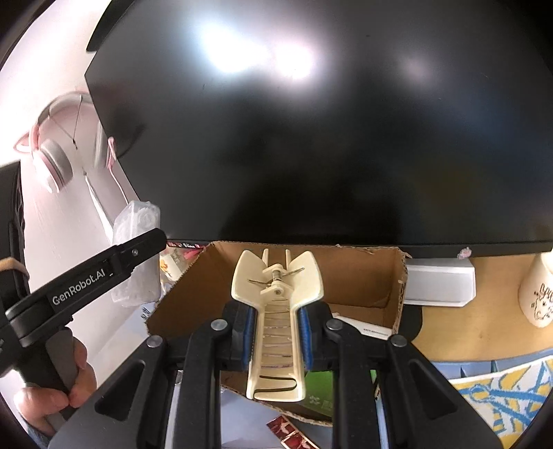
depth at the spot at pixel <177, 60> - 0.134 m
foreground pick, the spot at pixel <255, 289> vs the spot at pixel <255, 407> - the spot at pixel <255, 289>
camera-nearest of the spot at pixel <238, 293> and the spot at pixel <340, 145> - the spot at pixel <238, 293>
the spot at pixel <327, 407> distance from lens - 0.105 m
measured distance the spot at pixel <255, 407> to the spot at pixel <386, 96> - 0.310 m
